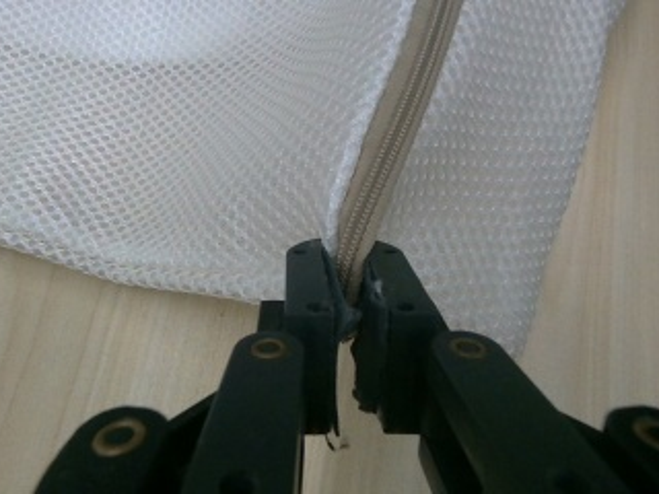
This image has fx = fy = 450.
Q: checking depth order, the surface at (421, 390) or the surface at (52, 42) nearer the camera?
A: The surface at (421, 390).
Q: Which one is closer up, the surface at (651, 112) or the surface at (357, 439)?
A: The surface at (357, 439).
Q: Report the depth value at the surface at (213, 361). (in meters)
A: 0.156 meters.
Q: Give the depth of the surface at (9, 377) relative to the camera. (in meters)
A: 0.149 meters.
Q: How far are the surface at (9, 377) and the surface at (357, 439) from each other? (in meters)
A: 0.123 meters.
Q: What is the distance between the camera and the surface at (320, 114)? (in meters)
A: 0.153 meters.
Q: For the log: distance between the surface at (320, 114) and the surface at (421, 390)? (in meters)
A: 0.103 meters.
